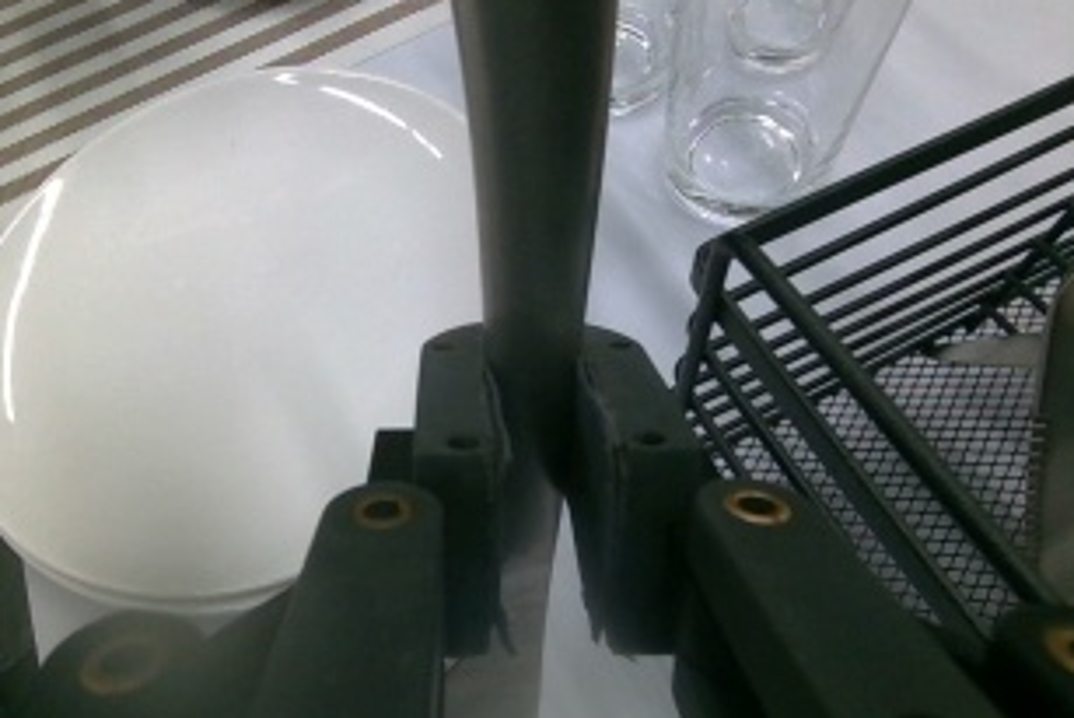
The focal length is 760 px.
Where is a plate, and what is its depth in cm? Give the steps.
Position in the image: (229, 274)
Opposite edges: (29, 562), (392, 85)
Size in pixels = sqrt((392 - 29)**2 + (562 - 85)**2) = 599 px
Real size ~ 20.1 cm
Distance from the camera = focal length * real size / size in pixels = 760 * 20.1 / 599 = 25.5 cm
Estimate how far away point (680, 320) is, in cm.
24.9
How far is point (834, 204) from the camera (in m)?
0.114
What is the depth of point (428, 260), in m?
0.261
